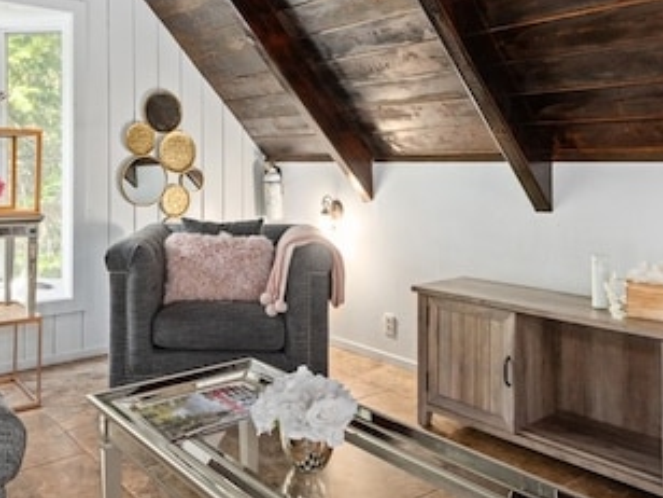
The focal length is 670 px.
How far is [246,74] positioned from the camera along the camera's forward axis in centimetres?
370

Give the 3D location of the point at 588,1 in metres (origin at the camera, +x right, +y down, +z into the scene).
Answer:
(0.85, -0.84, 2.27)

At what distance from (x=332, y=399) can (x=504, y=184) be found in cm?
189

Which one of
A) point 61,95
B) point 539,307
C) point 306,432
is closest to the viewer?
point 306,432

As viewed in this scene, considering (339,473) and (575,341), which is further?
(575,341)

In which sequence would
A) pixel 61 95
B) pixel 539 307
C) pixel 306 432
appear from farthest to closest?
pixel 61 95
pixel 539 307
pixel 306 432

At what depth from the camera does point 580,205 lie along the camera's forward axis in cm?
301

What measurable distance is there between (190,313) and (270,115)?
60.3 inches

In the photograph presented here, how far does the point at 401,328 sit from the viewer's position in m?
3.79

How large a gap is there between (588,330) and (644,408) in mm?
337

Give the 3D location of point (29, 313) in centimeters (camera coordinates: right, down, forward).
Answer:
(-144, 31, 307)

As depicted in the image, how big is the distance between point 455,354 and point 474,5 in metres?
1.41

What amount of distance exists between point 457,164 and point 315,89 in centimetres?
81

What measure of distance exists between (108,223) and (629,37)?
269cm

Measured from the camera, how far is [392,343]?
3.85m

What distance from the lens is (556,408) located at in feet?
9.92

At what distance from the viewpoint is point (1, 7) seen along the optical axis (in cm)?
316

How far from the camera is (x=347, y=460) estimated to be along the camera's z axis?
1.79 meters

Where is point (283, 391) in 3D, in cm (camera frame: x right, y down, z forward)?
(-13, 35, 172)

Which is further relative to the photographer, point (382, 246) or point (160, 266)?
point (382, 246)

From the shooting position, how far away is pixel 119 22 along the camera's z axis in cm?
355

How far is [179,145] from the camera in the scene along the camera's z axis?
384 centimetres

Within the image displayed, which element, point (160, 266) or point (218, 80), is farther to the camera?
point (218, 80)
